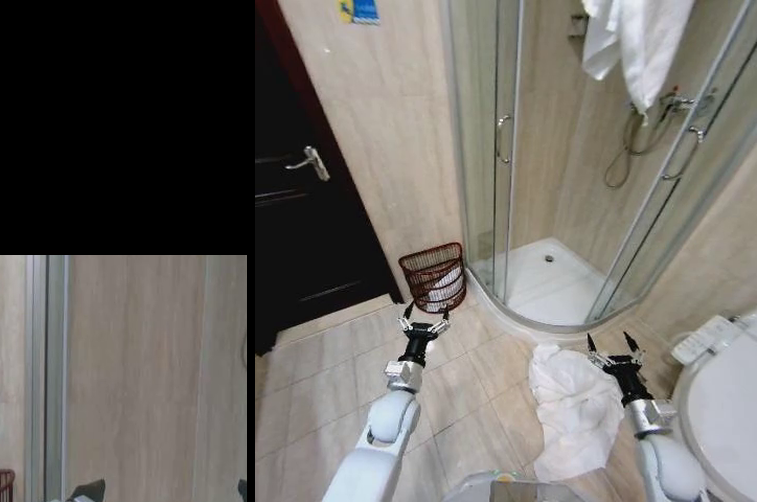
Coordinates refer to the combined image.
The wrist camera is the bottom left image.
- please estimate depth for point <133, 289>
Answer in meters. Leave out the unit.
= 1.28
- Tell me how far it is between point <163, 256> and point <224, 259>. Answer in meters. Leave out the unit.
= 0.28
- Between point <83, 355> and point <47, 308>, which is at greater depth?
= point <83, 355>
